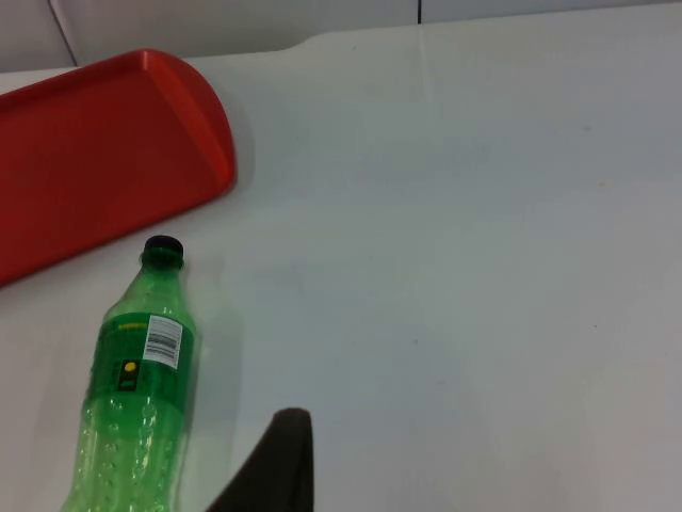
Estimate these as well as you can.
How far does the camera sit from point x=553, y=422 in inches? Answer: Its depth is about 16.4 inches.
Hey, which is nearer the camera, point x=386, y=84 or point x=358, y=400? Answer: Going with point x=358, y=400.
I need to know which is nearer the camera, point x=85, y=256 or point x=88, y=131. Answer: Point x=85, y=256 sits closer.
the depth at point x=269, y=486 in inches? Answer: Somewhere near 3.4 inches.
